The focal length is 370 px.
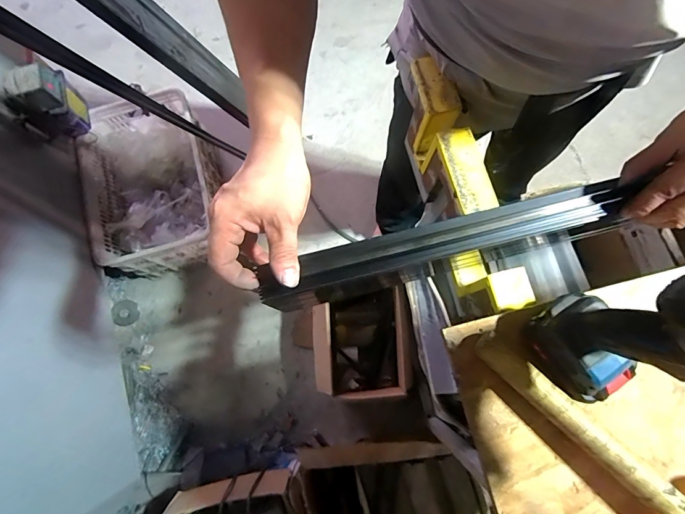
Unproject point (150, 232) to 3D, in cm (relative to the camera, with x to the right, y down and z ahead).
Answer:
(-63.2, -8.0, 122.2)

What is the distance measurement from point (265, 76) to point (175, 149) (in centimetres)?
119.9

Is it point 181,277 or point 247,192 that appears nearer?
point 247,192

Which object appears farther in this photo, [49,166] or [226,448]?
[226,448]

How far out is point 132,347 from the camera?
1.31 m

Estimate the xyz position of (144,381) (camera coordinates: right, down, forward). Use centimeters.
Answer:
(-67.7, 42.5, 127.9)

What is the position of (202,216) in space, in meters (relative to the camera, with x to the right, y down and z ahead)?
(-0.494, -0.145, 1.310)

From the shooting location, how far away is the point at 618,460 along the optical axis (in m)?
0.33

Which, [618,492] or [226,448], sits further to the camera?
[226,448]

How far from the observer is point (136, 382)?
4.182 ft

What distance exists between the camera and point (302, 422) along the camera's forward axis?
125.9 cm

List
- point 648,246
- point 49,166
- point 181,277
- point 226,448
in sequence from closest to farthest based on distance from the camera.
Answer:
1. point 648,246
2. point 49,166
3. point 226,448
4. point 181,277

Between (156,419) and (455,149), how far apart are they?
1.28 m

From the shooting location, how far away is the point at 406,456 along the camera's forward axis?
3.313 feet

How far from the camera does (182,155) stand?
1.38 metres

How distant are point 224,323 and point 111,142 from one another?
755 mm

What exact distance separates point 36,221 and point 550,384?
1.15 meters

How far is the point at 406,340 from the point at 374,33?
1.29 meters

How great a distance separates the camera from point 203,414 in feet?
4.16

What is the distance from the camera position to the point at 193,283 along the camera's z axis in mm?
1374

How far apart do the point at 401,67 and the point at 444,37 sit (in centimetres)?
16.4

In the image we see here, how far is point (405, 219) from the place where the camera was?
1.22m

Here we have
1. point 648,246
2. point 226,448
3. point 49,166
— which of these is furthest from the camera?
point 226,448
